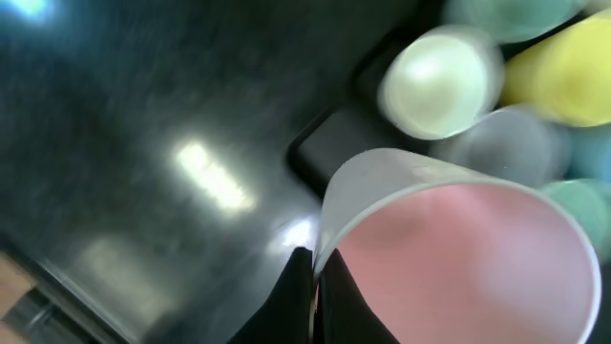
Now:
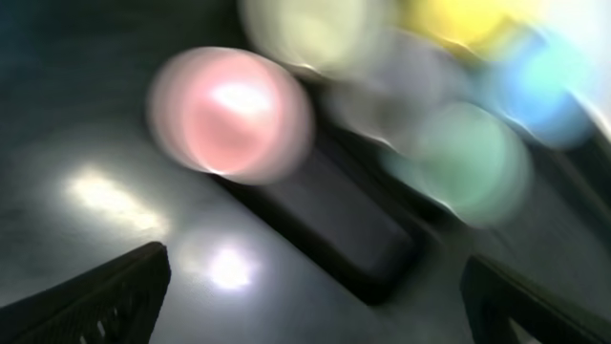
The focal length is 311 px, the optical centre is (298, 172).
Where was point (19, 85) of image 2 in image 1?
[217, 117]
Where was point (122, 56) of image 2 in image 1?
[290, 102]
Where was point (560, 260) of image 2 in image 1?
out of view
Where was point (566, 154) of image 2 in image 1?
out of view
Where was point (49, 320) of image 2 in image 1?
on the gripper
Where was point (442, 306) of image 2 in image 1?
out of view
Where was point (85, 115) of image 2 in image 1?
[256, 144]
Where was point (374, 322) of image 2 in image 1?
out of view
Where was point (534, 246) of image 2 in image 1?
out of view
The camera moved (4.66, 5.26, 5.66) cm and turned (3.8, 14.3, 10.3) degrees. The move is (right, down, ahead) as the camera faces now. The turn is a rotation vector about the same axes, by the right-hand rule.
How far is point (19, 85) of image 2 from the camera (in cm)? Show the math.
Match in image 1: (217, 117)
Lens distortion: small
Corrected for the turn = (217, 117) rotated by (-3.8, -14.3, -10.3) degrees = (120, 158)
Parallax in x = 120 − 19 = 101 px
Pixels from centre = 120 − 298 = -178 px
Depth = (focal length × move right − pixels from centre × move ahead) / parallax = (311 × 4.66 − (-178) × 5.66) / 101 = (1449.26 − (-1007.48)) / 101 = 2456.74 / 101 = 24.3 cm
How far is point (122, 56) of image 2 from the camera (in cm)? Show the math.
Match in image 1: (290, 102)
Lens distortion: small
Corrected for the turn = (290, 102) rotated by (-3.8, -14.3, -10.3) degrees = (200, 131)
Parallax in x = 200 − 122 = 78 px
Pixels from centre = 200 − 298 = -98 px
Depth = (focal length × move right − pixels from centre × move ahead) / parallax = (311 × 4.66 − (-98) × 5.66) / 78 = (1449.26 − (-554.68)) / 78 = 2003.94 / 78 = 25.7 cm
